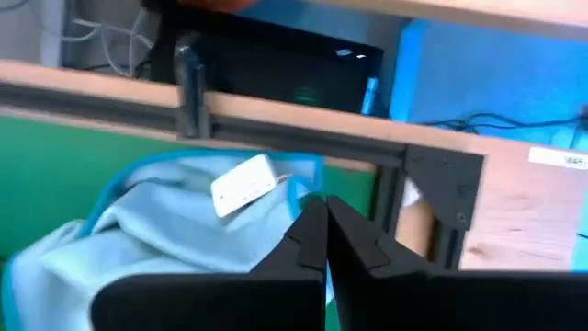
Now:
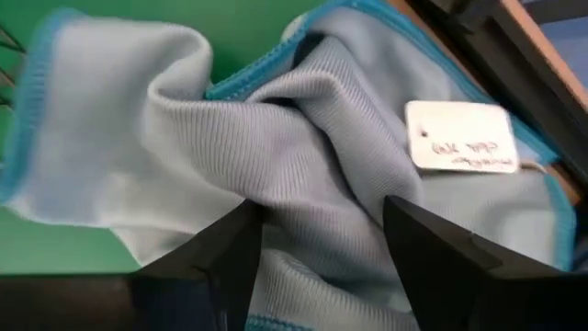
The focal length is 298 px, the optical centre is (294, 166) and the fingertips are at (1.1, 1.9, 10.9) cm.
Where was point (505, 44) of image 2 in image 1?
[235, 127]
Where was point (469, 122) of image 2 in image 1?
[243, 175]
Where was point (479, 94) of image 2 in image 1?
[251, 153]
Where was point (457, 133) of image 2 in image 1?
[238, 185]
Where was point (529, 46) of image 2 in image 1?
[247, 121]
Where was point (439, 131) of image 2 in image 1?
[228, 190]
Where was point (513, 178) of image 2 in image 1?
[274, 192]
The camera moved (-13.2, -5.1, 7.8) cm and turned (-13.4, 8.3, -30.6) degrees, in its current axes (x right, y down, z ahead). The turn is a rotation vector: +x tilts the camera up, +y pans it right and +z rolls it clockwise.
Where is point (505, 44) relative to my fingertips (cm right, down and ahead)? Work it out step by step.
In image 1: (235, 127)
Lens distortion: small
Without the rotation = (235, 127) rotated by (13.4, -8.3, 30.6) degrees = (236, 13)
Parallax in x = 236 − 505 = -269 px
Pixels from centre = 236 − 294 = -58 px
Depth = (focal length × move right − pixels from centre × move ahead) ÷ parallax = (298 × (-13.2) − (-58) × 7.8) ÷ (-269) = (-3933.6 − (-452.4)) ÷ (-269) = -3481.2 ÷ (-269) = 12.9 cm
Right of the camera ≈ 9.3 cm
Down from the camera ≈ -5.3 cm
From the fingertips = (right, down, depth) − fingertips = (9.3, -5.3, 12.9) − (1.1, 1.9, 10.9) = (8.2, -7.2, 2.0) cm
Would closing now pinch that exact spot? no
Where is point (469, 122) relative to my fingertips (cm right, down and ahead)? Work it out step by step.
In image 1: (243, 175)
Lens distortion: small
Without the rotation = (243, 175) rotated by (13.4, -8.3, 30.6) degrees = (218, 65)
Parallax in x = 218 − 469 = -251 px
Pixels from centre = 218 − 294 = -76 px
Depth = (focal length × move right − pixels from centre × move ahead) ÷ parallax = (298 × (-13.2) − (-76) × 7.8) ÷ (-251) = (-3933.6 − (-592.8)) ÷ (-251) = -3340.8 ÷ (-251) = 13.3 cm
Right of the camera = (x − centre x) × depth ÷ focal length = (469 − 294) × 13.3 ÷ 298 = 7.8 cm
Down from the camera = (y − centre y) × depth ÷ focal length = (122 − 166) × 13.3 ÷ 298 = -2.0 cm
From the fingertips = (right, down, depth) − fingertips = (7.8, -2.0, 13.3) − (1.1, 1.9, 10.9) = (6.7, -3.9, 2.4) cm
Would closing now pinch that exact spot? no
